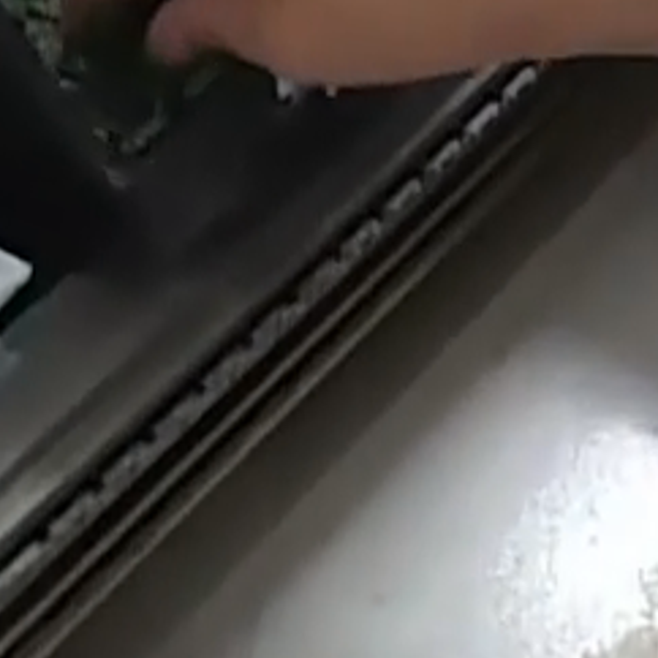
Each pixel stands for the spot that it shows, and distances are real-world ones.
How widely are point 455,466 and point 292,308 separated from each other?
0.364 feet

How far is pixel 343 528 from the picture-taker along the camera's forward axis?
53.8 centimetres

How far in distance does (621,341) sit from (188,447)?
0.192 metres

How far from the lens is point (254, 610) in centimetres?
52.0

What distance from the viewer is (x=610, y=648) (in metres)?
0.504

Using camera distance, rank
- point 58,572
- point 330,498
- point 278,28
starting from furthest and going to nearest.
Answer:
point 330,498 > point 58,572 > point 278,28

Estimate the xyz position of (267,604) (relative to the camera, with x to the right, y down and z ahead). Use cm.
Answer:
(-1.9, 8.4, 52.1)

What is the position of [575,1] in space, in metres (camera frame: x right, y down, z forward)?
(0.051, -0.068, 0.351)

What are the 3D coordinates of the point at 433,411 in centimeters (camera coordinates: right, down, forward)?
(3.5, 2.7, 56.7)

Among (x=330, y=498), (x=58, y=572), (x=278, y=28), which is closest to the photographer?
(x=278, y=28)

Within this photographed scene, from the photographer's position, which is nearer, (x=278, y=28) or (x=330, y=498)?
(x=278, y=28)

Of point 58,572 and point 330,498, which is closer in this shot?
point 58,572

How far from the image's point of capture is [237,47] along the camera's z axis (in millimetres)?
402

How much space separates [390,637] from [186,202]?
16.1 centimetres

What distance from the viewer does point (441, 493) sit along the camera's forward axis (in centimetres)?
54.1

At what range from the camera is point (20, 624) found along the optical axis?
42.5 centimetres

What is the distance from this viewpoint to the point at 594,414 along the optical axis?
1.831 ft

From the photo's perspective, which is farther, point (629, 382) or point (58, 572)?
point (629, 382)

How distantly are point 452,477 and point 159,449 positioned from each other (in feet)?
0.445

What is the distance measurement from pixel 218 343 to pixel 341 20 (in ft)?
0.358

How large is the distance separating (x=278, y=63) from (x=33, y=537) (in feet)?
0.428

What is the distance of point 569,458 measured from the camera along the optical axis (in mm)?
544

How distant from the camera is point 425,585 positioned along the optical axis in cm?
52.2
